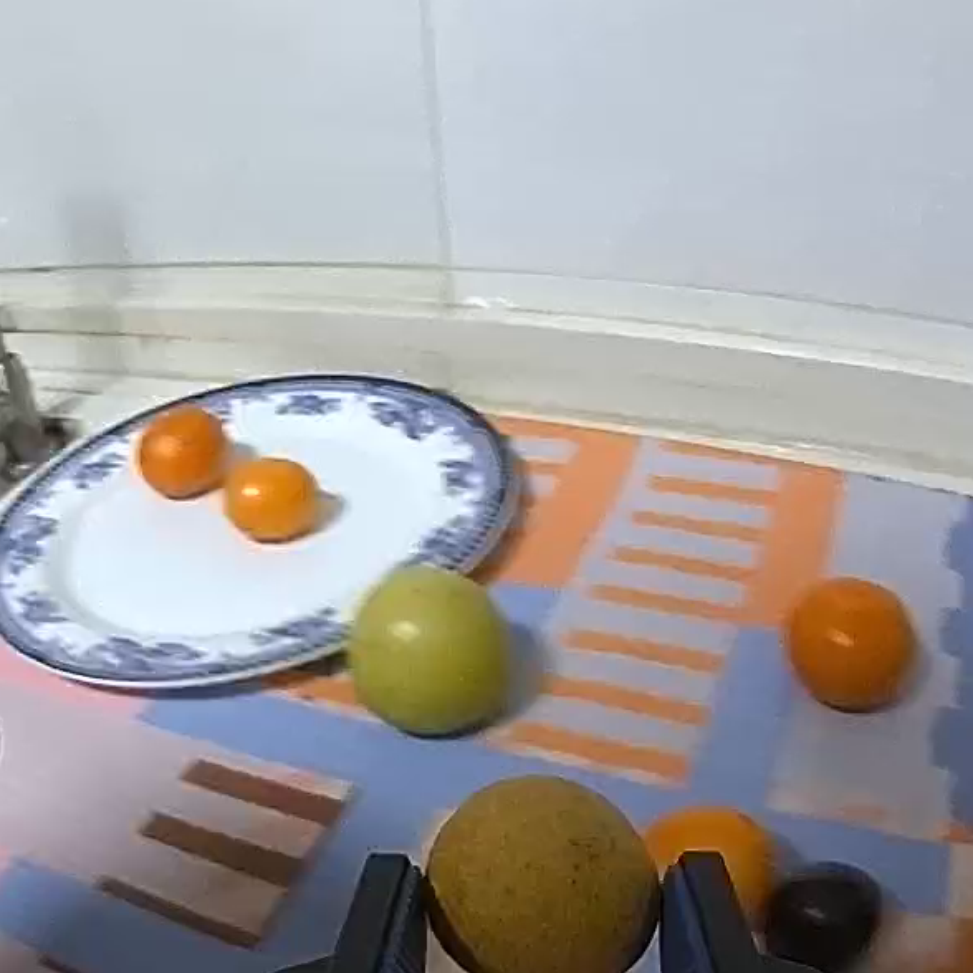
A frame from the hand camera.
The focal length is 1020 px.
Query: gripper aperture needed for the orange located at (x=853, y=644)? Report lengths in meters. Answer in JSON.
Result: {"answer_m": 0.039}
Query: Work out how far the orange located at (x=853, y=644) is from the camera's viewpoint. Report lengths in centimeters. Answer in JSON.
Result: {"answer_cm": 28.7}
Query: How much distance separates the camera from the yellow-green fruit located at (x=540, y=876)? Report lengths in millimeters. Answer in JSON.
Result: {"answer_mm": 112}
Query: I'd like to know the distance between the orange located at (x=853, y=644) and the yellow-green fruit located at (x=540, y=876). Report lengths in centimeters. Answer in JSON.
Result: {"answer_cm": 19.7}
